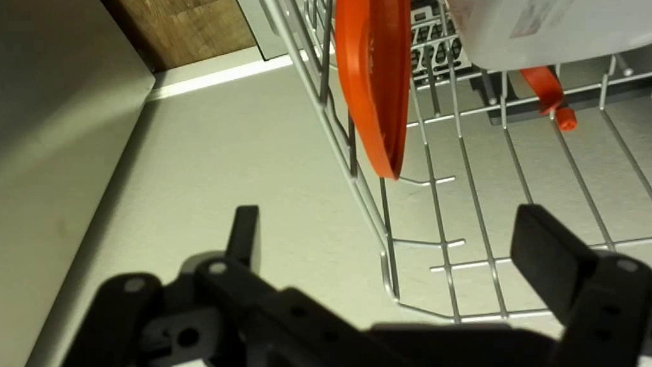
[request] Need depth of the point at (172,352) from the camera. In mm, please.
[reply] Maybe 112 millimetres.
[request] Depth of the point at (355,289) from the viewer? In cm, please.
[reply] It's about 52.5 centimetres away.
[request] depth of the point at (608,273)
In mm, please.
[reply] Roughly 116 millimetres from the viewpoint.
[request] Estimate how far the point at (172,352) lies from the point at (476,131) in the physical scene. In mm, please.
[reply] approx 404 millimetres
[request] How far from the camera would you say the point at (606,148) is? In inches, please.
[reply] It's roughly 16.1 inches from the lens.
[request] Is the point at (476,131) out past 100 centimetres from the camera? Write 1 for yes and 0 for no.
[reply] 0
